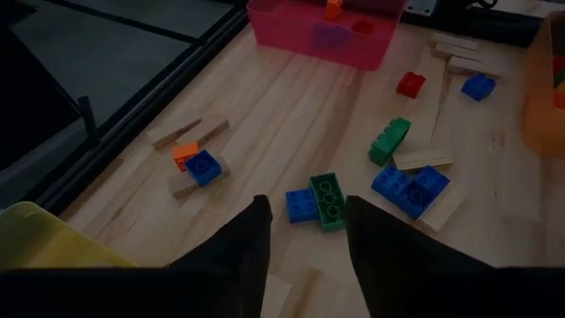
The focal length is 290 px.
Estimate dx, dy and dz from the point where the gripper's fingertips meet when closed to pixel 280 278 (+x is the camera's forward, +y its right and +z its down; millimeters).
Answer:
(190, -14, 104)

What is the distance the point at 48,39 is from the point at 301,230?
269.9cm

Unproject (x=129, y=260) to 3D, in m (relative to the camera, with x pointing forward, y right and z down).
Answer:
(0.316, -0.173, 0.110)

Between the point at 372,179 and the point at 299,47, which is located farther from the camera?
the point at 299,47

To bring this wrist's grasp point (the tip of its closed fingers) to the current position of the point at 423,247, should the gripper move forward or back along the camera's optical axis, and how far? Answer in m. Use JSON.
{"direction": "back", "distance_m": 0.043}

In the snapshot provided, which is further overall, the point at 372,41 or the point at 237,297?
the point at 372,41

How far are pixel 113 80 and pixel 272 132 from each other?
1827mm

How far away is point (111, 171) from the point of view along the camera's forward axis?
0.385 meters

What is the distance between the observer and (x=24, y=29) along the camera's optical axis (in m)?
2.189

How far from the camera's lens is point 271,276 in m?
0.301

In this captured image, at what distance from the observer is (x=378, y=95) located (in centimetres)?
45.0

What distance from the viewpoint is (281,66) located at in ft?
1.636

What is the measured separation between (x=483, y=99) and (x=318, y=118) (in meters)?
0.260

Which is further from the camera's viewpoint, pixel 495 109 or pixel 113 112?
pixel 113 112

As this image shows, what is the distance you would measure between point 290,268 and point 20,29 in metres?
3.001

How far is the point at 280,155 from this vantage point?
390mm

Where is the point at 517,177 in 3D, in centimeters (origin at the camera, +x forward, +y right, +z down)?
(35.8, 29.6, 2.0)

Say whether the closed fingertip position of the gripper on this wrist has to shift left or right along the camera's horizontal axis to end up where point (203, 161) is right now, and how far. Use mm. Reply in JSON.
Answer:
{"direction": "left", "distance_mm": 107}

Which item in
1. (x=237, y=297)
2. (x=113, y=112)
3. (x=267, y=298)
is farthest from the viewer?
(x=113, y=112)

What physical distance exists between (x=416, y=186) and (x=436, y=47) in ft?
0.998

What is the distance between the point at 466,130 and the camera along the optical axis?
1.325 ft

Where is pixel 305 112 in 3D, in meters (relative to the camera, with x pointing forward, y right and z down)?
(0.434, 0.031, -0.074)

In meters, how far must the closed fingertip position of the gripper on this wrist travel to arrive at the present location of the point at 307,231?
0.227

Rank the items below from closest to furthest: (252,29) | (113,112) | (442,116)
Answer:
(442,116), (252,29), (113,112)

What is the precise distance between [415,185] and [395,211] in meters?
0.038

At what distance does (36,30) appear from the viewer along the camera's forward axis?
7.165 feet

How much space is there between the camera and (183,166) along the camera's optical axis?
14.33 inches
